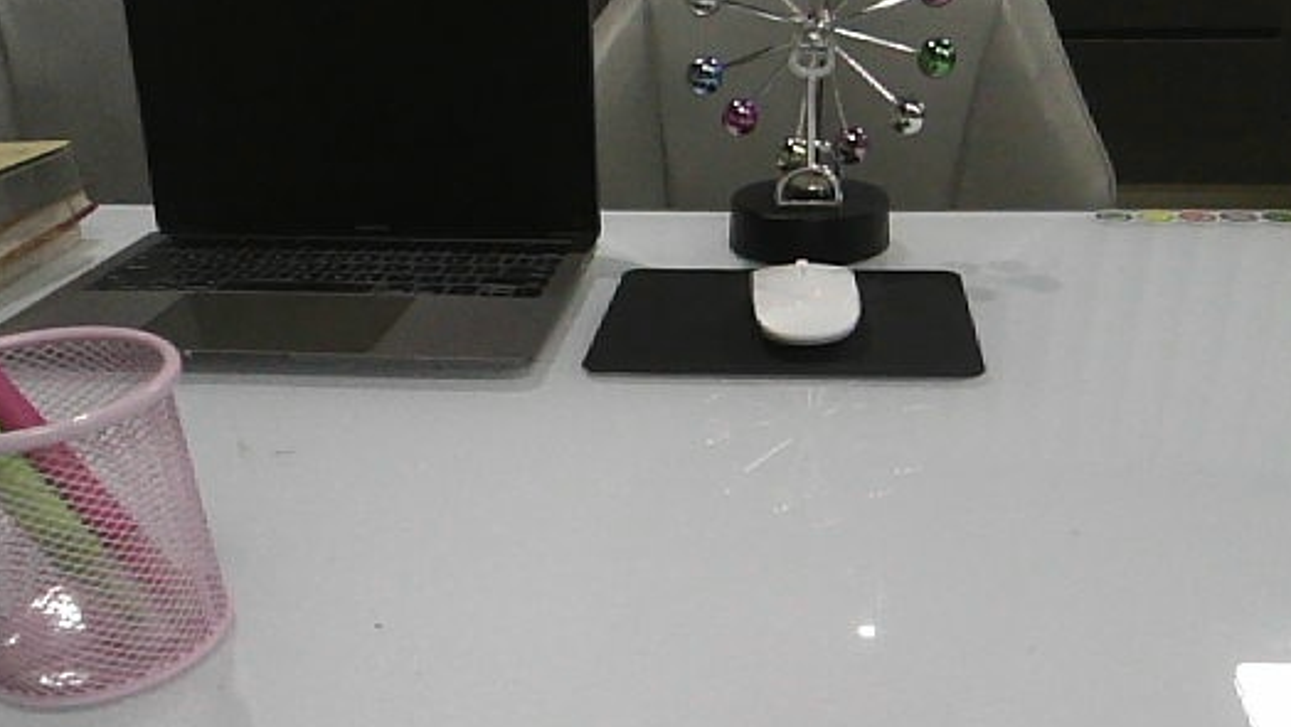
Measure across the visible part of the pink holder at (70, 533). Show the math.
True size: about 12.9 cm
Edge pixels: (86, 328), (86, 706)
Apparent size = 706 - 328 = 378 px
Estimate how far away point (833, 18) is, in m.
0.75
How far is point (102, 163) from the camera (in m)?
1.17
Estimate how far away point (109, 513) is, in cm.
37.7
